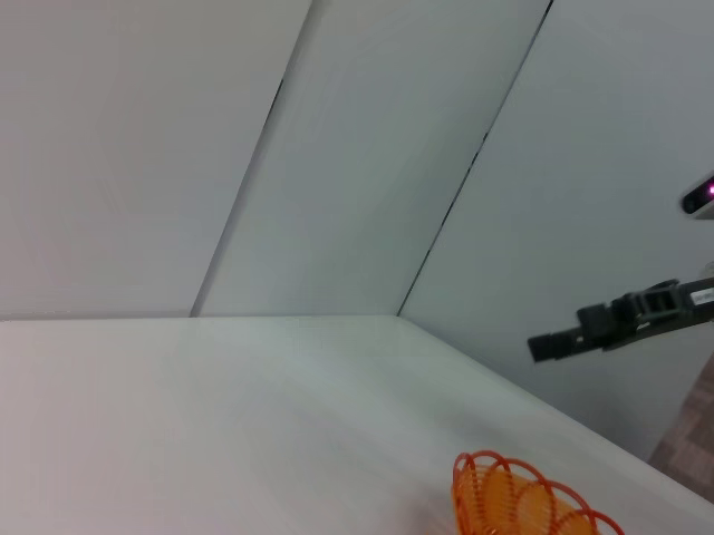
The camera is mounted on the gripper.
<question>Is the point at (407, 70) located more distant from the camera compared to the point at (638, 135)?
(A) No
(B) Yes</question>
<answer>A</answer>
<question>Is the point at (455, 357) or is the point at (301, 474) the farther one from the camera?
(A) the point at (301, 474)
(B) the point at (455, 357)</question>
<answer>B</answer>
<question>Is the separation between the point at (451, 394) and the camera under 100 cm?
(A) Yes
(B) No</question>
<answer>A</answer>
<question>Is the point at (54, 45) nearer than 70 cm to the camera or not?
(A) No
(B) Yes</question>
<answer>B</answer>
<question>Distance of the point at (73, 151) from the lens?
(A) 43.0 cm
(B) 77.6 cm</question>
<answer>A</answer>
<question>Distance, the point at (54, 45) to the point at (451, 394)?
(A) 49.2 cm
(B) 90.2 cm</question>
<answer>A</answer>
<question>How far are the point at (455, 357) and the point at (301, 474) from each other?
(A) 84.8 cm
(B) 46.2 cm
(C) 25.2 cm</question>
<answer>B</answer>
